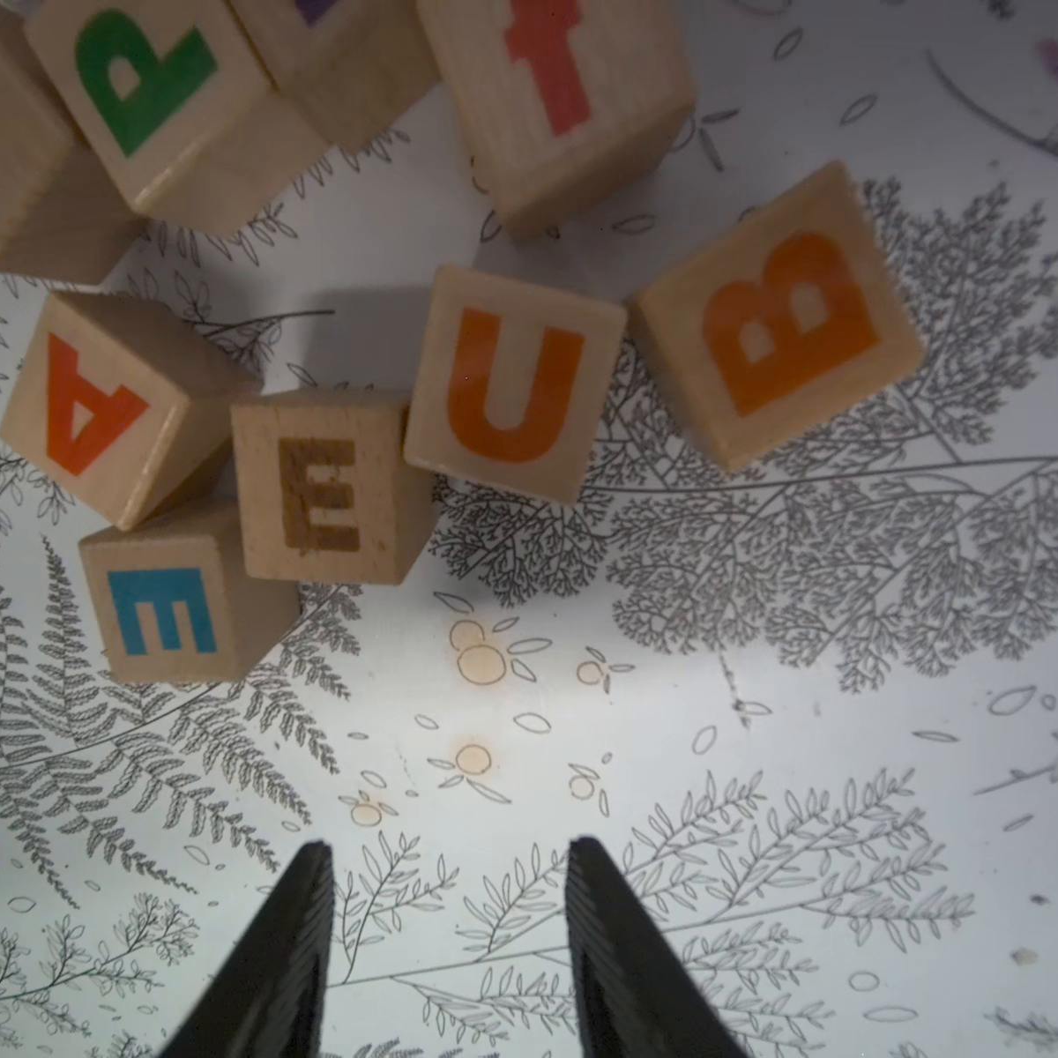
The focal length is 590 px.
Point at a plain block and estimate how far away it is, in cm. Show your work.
Pixel: (568, 78)
Edges: (460, 124), (681, 44)
Size in the image = √((681 - 460)² + (124 - 44)²) = 235 px
Real size ≈ 3.0 cm
Distance = focal length × real size / size in the image = 590 × 3.0 / 235 = 7.5 cm
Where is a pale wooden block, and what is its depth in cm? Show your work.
Pixel: (520, 343)
Edges: (419, 362), (603, 406)
Size in the image = √((603 - 419)² + (406 - 362)²) = 189 px
Real size ≈ 2.9 cm
Distance = focal length × real size / size in the image = 590 × 2.9 / 189 = 9.1 cm
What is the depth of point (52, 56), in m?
0.09
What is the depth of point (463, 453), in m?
0.10
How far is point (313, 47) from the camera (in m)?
0.08
